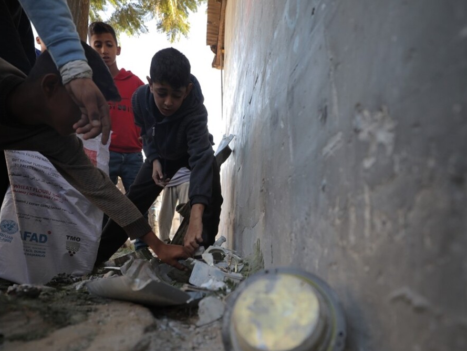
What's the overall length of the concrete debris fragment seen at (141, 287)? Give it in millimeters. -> ~279 mm
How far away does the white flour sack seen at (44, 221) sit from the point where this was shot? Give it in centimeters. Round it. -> ~147 cm
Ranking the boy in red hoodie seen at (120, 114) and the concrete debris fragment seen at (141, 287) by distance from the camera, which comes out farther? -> The boy in red hoodie
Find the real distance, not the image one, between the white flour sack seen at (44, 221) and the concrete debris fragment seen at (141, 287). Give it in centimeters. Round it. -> ~70 cm
